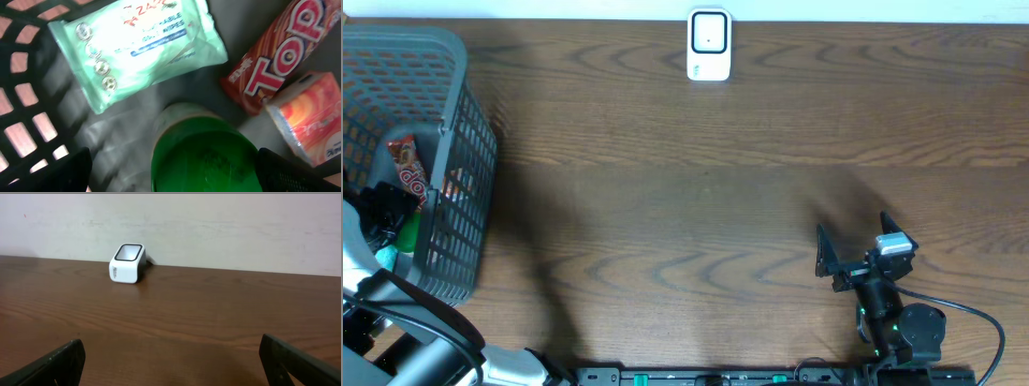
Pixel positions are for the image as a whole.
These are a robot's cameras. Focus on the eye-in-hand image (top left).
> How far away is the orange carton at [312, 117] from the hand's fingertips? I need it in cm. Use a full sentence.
The separation between the fingertips and the orange carton at [312, 117] measures 13.1 cm.
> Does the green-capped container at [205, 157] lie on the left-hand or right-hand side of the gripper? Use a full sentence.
Aligning the TCP with the green-capped container at [205, 157] requires a shift to the right.
